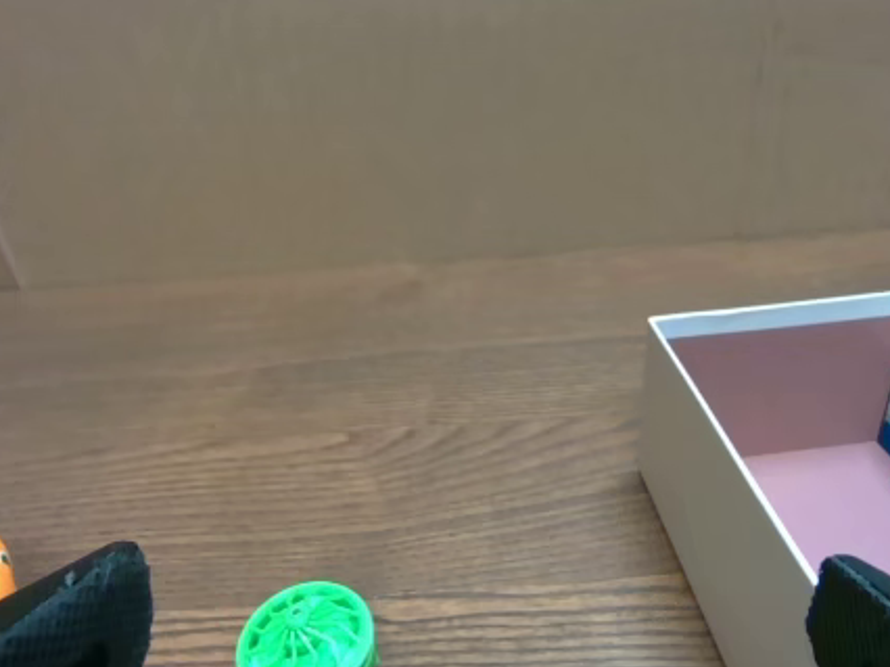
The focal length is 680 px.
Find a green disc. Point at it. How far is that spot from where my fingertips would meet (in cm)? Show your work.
Where the fingertips would meet: pixel (478, 577), depth ~ 9.5 cm
Green disc: pixel (310, 649), depth ~ 24.6 cm
Forward = object depth - fingertip depth = 24.6 - 9.5 = 15.1 cm
Right of the fingertips ~ -6.3 cm
Down from the fingertips ~ 8.0 cm
Total distance = sqrt(forward**2 + right**2 + down**2) = sqrt(15.1**2 + (-6.3)**2 + 8.0**2) = 18.2 cm
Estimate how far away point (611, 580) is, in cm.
29.5
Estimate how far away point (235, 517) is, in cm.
34.2
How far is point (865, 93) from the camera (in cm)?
54.7
